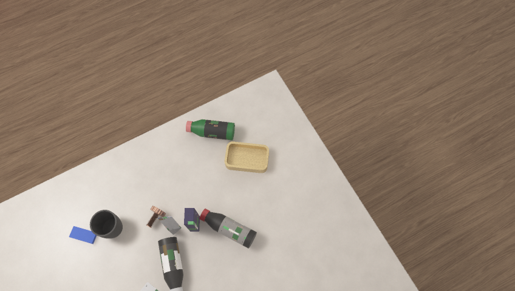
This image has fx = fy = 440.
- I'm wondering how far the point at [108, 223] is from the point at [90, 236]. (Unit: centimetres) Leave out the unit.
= 5.2
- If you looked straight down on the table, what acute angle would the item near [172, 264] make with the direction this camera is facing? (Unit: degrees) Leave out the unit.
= 12
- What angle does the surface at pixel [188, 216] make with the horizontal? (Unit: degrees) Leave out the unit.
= 0
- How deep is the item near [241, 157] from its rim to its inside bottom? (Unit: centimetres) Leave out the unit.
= 2.1
